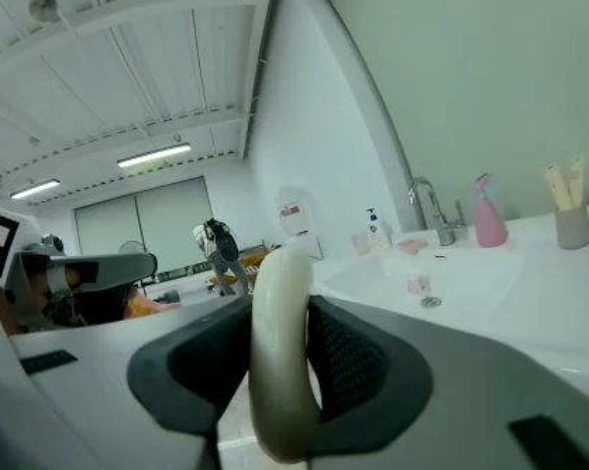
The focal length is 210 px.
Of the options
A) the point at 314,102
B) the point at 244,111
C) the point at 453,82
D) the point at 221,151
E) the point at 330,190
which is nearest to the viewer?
the point at 453,82

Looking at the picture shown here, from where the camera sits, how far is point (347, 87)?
915mm

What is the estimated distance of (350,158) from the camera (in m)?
1.135

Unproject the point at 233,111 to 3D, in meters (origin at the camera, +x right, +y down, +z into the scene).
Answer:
(-0.954, -1.875, 2.824)

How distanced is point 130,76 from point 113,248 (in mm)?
4102

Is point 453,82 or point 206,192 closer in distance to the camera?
point 453,82

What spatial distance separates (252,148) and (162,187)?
8.219 feet

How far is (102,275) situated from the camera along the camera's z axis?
0.155 meters

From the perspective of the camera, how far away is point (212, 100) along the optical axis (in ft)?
8.039

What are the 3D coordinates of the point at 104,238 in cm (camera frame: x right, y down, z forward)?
(-439.2, 28.9, 400.4)

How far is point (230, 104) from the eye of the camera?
106.43 inches

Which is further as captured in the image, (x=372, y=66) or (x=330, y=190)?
(x=330, y=190)

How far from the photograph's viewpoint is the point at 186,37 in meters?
1.303

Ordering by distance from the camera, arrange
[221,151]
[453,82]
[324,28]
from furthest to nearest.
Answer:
[221,151], [324,28], [453,82]

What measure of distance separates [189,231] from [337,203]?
4202mm

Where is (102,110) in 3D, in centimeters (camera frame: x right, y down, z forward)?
(-240.7, -141.7, 174.9)

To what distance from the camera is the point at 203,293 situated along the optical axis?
440.6cm

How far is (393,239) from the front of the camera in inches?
39.00

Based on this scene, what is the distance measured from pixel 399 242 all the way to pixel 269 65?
2090mm

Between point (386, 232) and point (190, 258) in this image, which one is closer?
point (386, 232)

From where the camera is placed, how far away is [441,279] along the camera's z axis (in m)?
0.681

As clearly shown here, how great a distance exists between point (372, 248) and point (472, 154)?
606 mm

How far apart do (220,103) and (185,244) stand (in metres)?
3.297
